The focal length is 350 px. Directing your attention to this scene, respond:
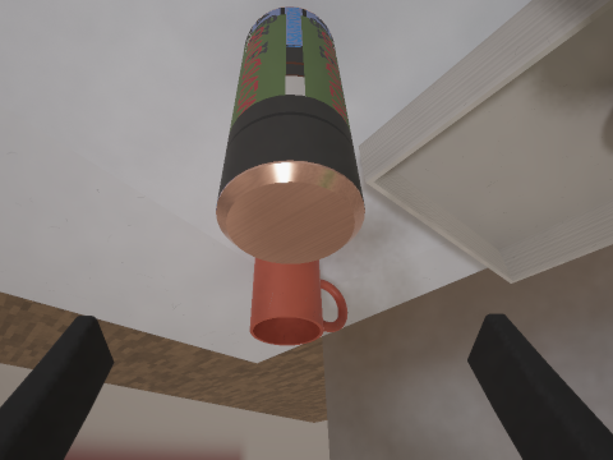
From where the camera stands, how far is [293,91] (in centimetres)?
13.1

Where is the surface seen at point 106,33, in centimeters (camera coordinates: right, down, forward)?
(-11.4, -11.2, 19.3)

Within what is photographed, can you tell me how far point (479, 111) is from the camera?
0.24 m

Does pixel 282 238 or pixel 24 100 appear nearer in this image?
pixel 282 238

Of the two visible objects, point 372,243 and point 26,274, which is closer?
point 372,243

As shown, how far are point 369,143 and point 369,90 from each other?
3.8 centimetres

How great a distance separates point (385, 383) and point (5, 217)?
61.2 cm

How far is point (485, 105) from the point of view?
237mm

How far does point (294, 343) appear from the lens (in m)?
0.35

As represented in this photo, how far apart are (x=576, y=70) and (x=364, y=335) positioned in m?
0.59

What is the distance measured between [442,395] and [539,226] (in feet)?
1.14

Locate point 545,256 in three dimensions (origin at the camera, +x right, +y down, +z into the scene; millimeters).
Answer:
(218, 24, 333)

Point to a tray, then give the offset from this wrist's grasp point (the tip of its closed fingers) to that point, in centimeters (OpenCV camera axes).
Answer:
[543,137], offset (17.3, -9.7, 16.2)

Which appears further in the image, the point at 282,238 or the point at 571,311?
the point at 571,311

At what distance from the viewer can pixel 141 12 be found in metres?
0.19

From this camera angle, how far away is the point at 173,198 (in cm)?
29.7

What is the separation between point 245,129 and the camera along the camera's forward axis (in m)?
0.12

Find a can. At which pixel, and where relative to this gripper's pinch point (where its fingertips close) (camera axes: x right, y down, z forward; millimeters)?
(290, 146), offset (-1, -57, 12)

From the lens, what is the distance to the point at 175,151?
0.848 feet

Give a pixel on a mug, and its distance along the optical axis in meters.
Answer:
(291, 299), 0.307 meters
